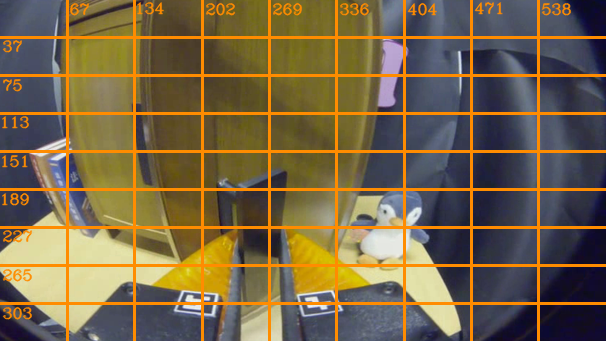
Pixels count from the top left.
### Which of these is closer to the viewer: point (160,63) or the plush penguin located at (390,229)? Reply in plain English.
Point (160,63), by the look of it.

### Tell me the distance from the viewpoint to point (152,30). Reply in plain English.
Point (152,30) sits about 77 millimetres away.

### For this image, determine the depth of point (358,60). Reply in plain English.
Its depth is about 247 millimetres.

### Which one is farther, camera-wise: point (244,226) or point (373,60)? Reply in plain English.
Probably point (373,60).

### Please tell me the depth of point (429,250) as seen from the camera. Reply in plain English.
Roughly 947 millimetres.

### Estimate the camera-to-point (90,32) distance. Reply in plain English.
Somewhere near 191 millimetres.

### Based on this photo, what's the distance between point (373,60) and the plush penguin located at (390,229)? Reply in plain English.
They're about 407 millimetres apart.

